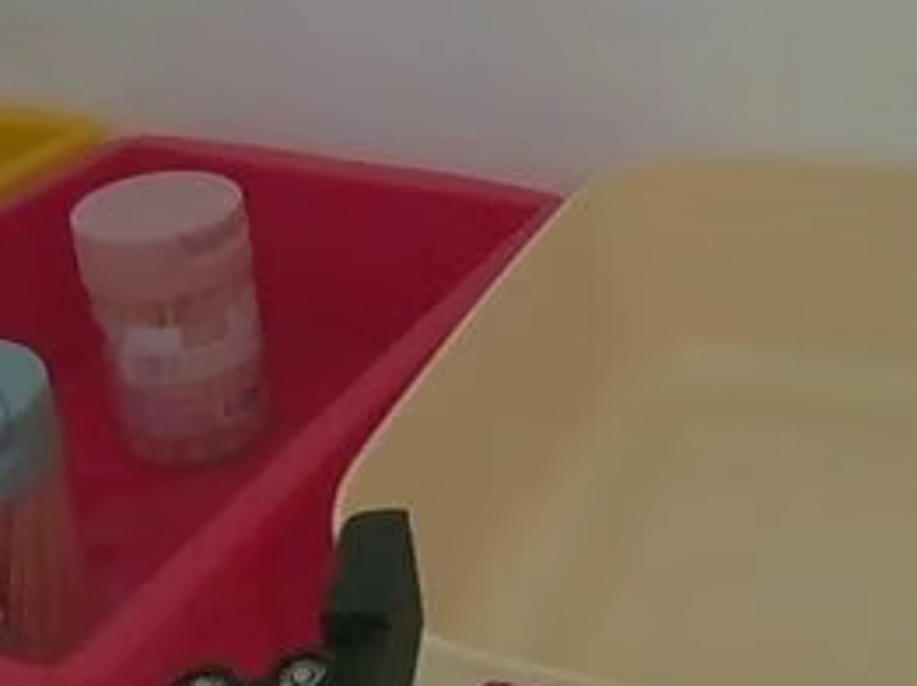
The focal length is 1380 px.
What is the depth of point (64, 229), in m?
0.466
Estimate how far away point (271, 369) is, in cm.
47.2
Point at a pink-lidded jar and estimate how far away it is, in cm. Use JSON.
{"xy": [166, 250], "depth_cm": 39.5}
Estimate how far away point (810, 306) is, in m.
0.474
